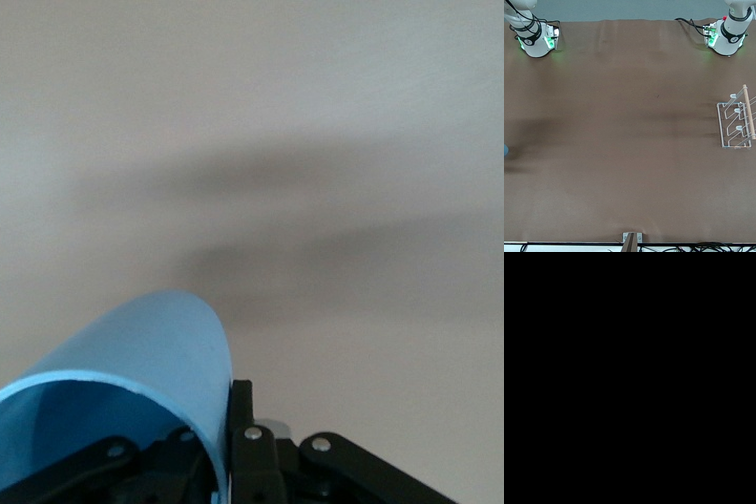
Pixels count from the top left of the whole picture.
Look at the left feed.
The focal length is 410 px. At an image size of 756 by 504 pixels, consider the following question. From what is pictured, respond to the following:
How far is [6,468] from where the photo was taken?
12.8 centimetres

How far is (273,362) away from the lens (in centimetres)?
30.0

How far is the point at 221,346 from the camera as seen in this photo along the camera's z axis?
6.64 inches

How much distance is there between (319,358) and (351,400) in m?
0.041

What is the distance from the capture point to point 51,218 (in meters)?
0.299

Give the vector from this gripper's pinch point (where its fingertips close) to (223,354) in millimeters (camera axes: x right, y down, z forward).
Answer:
(-2, -19, 3)

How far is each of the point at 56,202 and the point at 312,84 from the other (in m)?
0.196

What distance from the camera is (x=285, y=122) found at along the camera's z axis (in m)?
0.253

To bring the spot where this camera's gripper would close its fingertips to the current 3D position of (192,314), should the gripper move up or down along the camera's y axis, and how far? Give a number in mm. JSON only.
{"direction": "up", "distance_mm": 34}

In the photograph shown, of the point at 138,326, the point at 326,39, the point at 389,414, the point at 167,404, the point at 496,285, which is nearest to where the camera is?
the point at 167,404

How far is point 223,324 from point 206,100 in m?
0.155

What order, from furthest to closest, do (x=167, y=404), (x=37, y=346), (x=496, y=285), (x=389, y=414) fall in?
(x=37, y=346), (x=389, y=414), (x=496, y=285), (x=167, y=404)

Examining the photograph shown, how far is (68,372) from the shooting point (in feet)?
0.351

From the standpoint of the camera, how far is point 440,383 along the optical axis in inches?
11.10

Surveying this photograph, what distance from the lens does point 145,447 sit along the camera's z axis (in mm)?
169

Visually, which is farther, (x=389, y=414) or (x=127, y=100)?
(x=389, y=414)

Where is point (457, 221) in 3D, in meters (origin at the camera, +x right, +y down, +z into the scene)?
(0.128, -0.019, 0.251)

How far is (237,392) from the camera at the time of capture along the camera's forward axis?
0.482ft

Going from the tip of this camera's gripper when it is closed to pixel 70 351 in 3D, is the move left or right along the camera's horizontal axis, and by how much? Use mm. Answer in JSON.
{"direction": "left", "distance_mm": 44}

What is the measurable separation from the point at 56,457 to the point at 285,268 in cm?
17.4

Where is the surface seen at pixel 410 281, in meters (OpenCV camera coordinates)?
(0.104, 0.019, 0.266)

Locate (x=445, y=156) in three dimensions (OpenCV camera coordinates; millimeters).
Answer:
(116, -58, 241)

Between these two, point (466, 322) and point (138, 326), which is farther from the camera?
point (466, 322)

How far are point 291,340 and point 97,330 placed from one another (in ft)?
0.593

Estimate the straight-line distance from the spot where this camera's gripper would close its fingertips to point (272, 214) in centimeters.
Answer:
13.8

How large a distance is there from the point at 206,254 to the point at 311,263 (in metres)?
0.073

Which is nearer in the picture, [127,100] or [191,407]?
[191,407]
